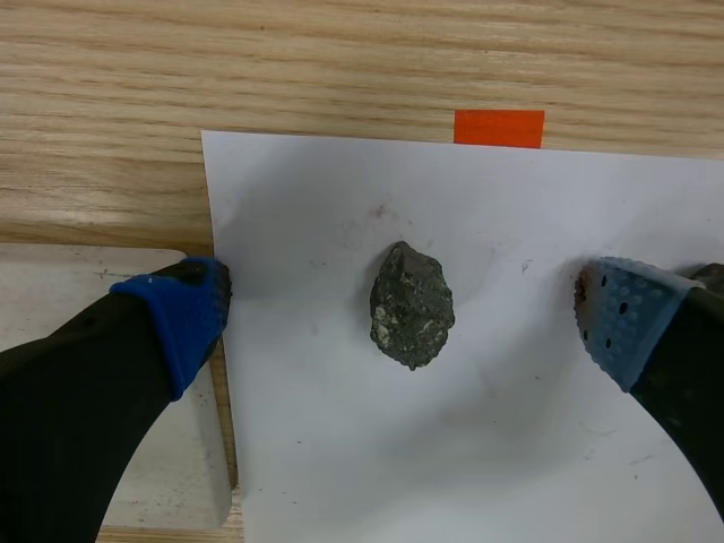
### When you look at this picture and think about how far things are from the camera, which would you say is nearer, the spot at pixel (129, 375) or the spot at pixel (330, 302)?
the spot at pixel (129, 375)

### Work out how far the white paper at (476, 451) is from the camera's viewpoint. Answer in mm.
146 mm

### Depth of the white slab at (154, 471) from the viewer (mm)?
135 mm

### what depth is the spot at pixel (246, 259) at
Answer in mm.
115 mm

### What's the additional depth of the spot at pixel (376, 406) compared with the spot at pixel (625, 54) (mm)?
46 mm

### does the spot at pixel (180, 497) sit closer to the lens than the spot at pixel (448, 267) does
Yes or no?
no

